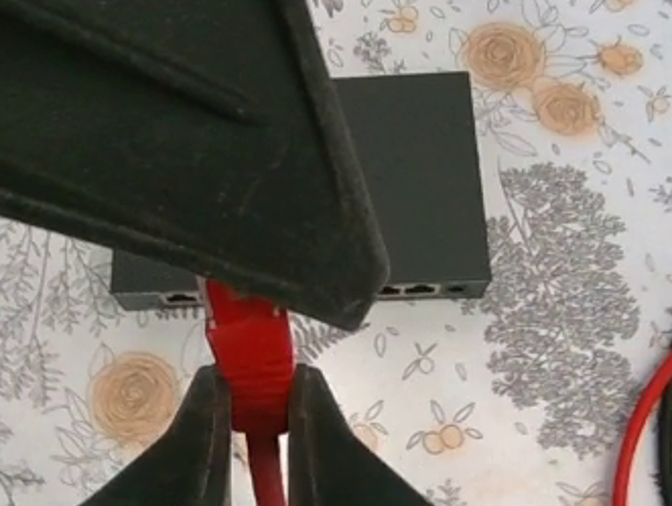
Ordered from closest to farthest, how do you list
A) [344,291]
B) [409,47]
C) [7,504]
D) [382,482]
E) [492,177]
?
[382,482] → [344,291] → [7,504] → [492,177] → [409,47]

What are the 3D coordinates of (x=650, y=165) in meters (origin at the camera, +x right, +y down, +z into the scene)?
(0.142, -0.039, 0.375)

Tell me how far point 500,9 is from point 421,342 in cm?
17.8

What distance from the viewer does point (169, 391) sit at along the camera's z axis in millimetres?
338

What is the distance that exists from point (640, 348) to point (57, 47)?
302 millimetres

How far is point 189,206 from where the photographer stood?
0.109 meters

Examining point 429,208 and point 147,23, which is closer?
point 147,23

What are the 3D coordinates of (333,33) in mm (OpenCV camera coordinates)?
(-2, -110, 405)

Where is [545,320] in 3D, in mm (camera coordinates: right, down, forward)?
(89, 29, 348)

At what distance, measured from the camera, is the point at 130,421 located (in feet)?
1.093

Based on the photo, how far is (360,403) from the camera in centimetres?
33.5

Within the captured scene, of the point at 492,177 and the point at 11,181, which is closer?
the point at 11,181

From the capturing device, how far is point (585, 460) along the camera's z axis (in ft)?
1.070

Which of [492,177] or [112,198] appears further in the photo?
[492,177]

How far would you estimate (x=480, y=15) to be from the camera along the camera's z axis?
1.339ft

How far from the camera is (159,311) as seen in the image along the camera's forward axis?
0.351m

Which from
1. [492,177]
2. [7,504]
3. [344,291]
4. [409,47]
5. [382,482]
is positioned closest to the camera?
[382,482]

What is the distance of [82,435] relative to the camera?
331mm

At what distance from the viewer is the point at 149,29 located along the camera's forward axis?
0.324 feet

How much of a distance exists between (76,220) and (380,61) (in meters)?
0.316

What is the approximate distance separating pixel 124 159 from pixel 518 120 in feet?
1.008

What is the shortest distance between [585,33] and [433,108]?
0.100 metres

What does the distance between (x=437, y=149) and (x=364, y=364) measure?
0.098m
